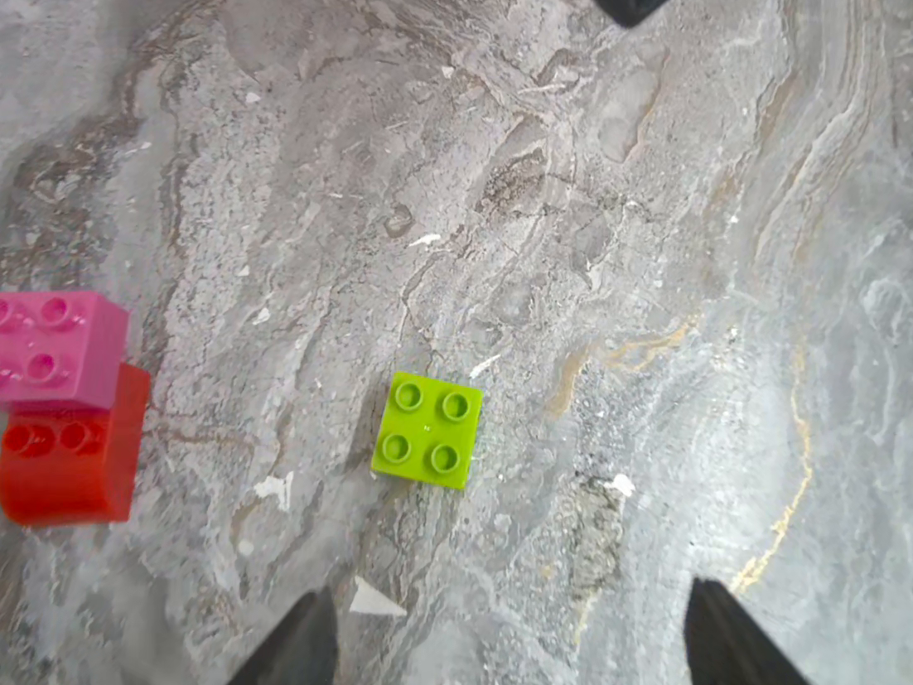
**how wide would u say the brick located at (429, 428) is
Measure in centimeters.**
3.3

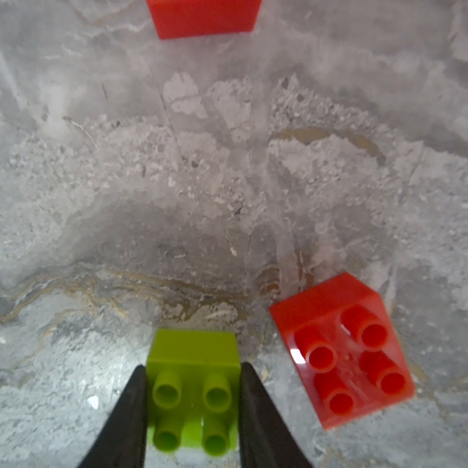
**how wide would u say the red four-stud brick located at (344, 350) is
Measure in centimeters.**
3.2

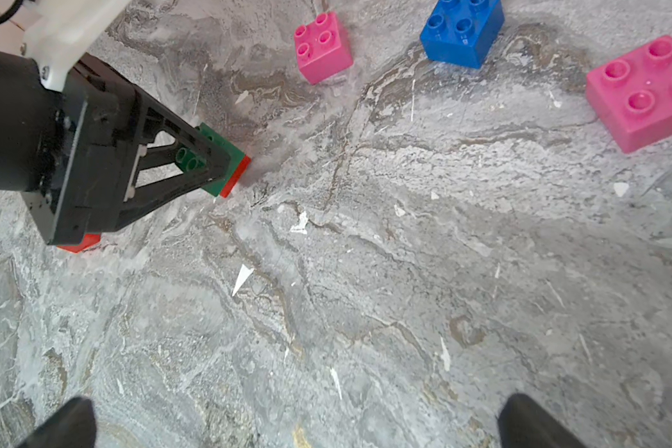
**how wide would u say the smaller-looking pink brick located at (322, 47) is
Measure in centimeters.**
3.6

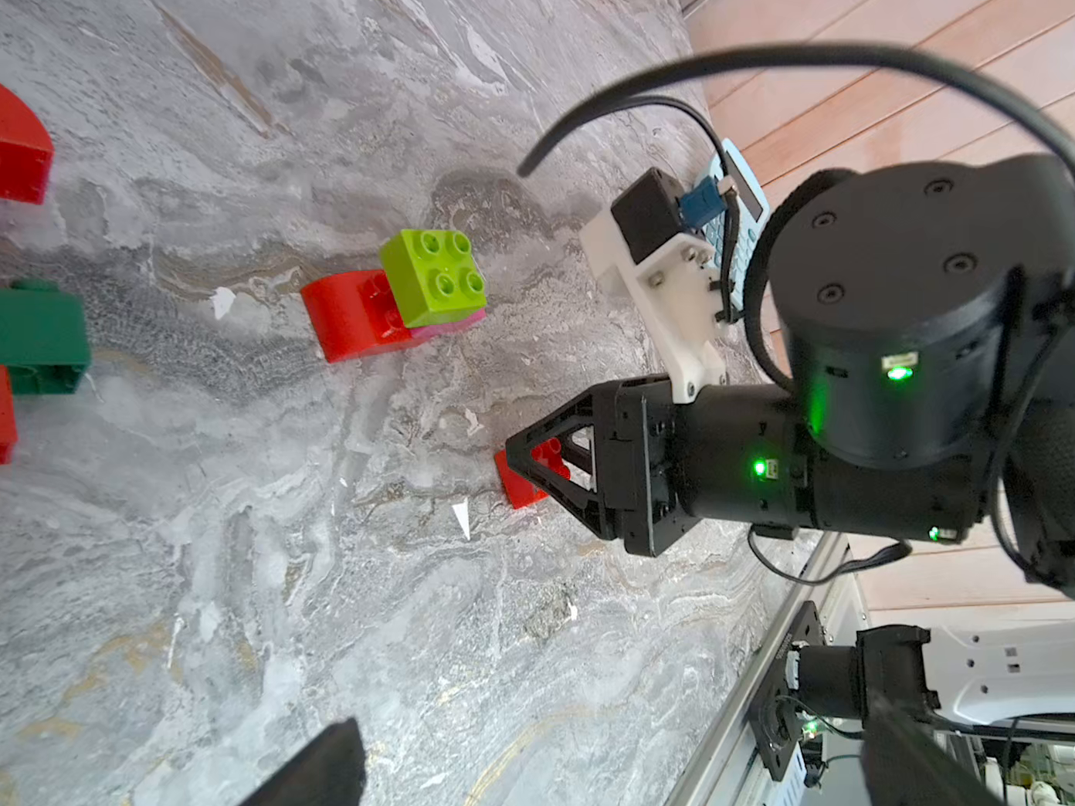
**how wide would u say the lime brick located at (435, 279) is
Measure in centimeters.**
3.6

